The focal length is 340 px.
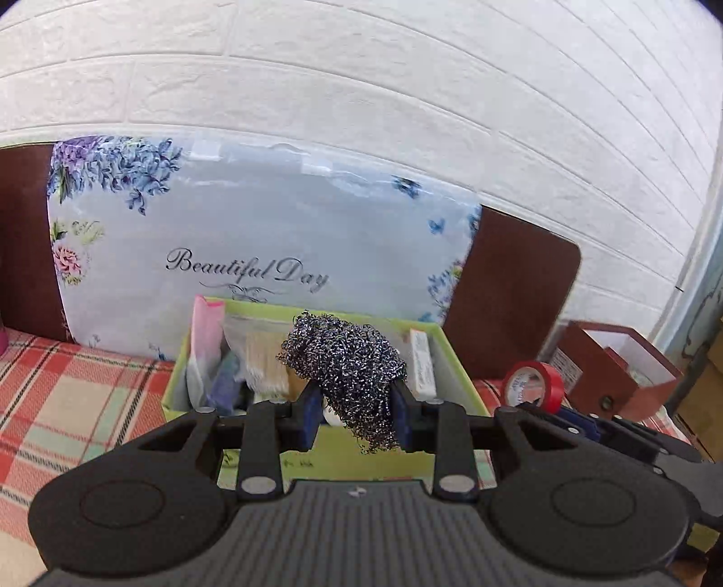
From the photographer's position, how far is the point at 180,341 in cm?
36.1

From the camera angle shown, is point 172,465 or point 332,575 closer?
point 332,575

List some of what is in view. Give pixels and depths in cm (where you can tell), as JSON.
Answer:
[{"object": "flowered board", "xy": [253, 235], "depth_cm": 31.7}, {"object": "worktop", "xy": [68, 407]}, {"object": "open green box", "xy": [420, 465], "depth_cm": 29.2}, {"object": "small white carton", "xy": [423, 361], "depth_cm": 33.7}]

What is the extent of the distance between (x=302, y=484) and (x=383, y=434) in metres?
0.088

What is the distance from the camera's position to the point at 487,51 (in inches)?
10.81

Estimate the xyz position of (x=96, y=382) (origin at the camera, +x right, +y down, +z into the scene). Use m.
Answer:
(-0.297, 0.088, 0.290)

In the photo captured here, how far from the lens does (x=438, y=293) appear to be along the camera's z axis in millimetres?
395

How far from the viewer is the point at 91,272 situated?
0.290 m

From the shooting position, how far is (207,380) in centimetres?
26.1

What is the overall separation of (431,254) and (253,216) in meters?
0.195

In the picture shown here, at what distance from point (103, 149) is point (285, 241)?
0.223 meters

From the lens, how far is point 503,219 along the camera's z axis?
0.364 m

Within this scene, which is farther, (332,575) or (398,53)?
(398,53)

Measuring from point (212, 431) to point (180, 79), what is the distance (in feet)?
1.084

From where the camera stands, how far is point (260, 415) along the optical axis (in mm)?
92

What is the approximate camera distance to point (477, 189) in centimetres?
36.2

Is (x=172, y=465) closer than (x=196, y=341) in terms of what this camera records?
Yes

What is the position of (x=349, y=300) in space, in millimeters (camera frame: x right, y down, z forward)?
(-8, -6, 375)
